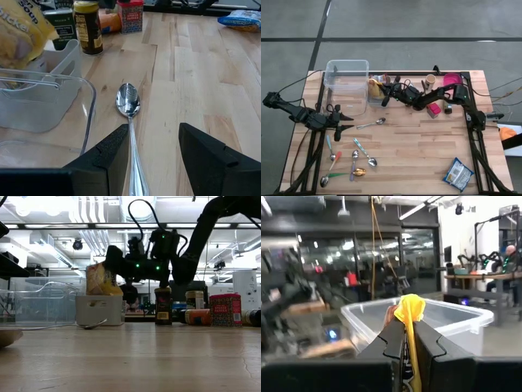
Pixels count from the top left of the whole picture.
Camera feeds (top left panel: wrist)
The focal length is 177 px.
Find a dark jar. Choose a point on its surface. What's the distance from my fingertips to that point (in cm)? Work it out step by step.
Where the fingertips would meet: pixel (155, 130), depth ≈ 11.0 cm
Dark jar: pixel (87, 28), depth ≈ 37.0 cm
Ahead = object depth - fingertip depth = 37.0 - 11.0 = 26.0 cm
Right of the fingertips ≈ -11.7 cm
Down from the fingertips ≈ -16.9 cm
Straight-line distance = √(ahead² + right² + down²) = √(26.0² + (-11.7)² + (-16.9)²) = 33.1 cm
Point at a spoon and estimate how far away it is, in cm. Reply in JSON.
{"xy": [128, 103], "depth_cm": 27.0}
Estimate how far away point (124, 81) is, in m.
0.336
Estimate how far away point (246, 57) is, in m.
0.418
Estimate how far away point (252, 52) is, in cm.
44.0
